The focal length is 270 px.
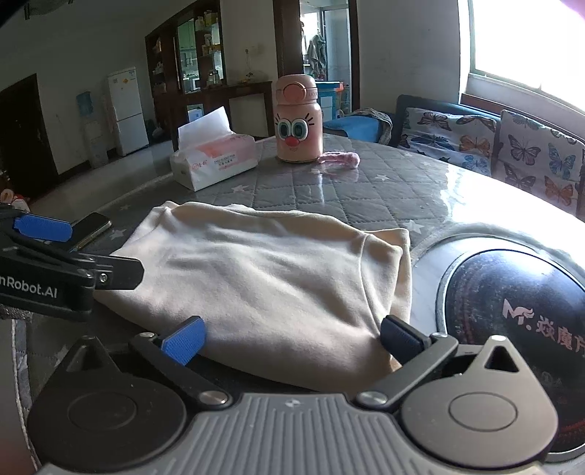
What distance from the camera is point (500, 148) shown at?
1173 millimetres

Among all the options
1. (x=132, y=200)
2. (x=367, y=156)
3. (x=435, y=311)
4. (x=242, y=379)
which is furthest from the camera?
(x=367, y=156)

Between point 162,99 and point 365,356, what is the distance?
16.126 feet

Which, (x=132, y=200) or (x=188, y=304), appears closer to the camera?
(x=188, y=304)

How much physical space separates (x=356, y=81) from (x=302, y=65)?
0.782 meters

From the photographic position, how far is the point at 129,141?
3.543m

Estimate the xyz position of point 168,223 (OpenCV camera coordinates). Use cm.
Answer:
(-13.4, -3.2, 27.0)

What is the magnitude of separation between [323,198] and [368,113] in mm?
1510

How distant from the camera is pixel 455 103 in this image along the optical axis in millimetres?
1420

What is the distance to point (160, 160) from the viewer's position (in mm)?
3114

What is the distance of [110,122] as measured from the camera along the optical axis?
3.306 meters

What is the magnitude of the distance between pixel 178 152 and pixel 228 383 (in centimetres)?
35.0

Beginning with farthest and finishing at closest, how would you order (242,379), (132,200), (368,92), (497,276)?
(368,92), (132,200), (497,276), (242,379)

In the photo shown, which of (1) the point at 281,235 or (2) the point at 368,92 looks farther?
(2) the point at 368,92

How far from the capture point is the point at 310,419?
5.0 cm

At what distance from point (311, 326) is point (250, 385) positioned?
5.3cm

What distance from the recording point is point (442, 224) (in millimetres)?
282

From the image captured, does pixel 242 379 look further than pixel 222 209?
No

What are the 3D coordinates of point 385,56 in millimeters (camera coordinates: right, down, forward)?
(693, -1466, 1540)

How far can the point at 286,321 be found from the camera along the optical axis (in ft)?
0.520

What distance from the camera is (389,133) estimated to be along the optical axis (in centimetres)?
151.1

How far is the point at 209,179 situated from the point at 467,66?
2387 mm

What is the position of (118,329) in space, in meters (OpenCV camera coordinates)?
(-0.144, 0.063, 0.184)
